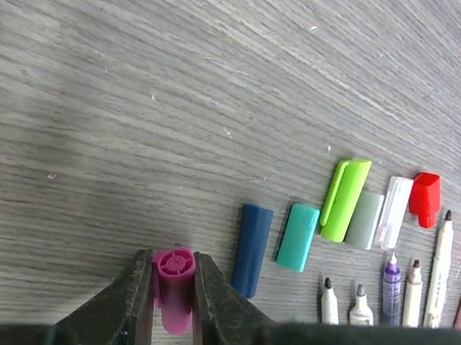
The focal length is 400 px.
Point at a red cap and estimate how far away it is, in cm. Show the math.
Location: (426, 187)
Opposite edges: (425, 173), (425, 227)
Size in pixels = 227 − 173 = 54 px
True size ≈ 3.3 cm
Distance from the camera = focal length × true size ÷ size in pixels = 400 × 3.3 ÷ 54 = 24.4 cm
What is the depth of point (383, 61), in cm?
18.8
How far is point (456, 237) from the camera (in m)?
0.29
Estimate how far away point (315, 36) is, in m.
0.16
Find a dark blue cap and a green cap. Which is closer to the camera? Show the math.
Dark blue cap: pixel (257, 219), depth ≈ 16.2 cm
Green cap: pixel (350, 175), depth ≈ 18.9 cm
Compare the depths: 16.2 < 18.9
Closer to the camera: dark blue cap
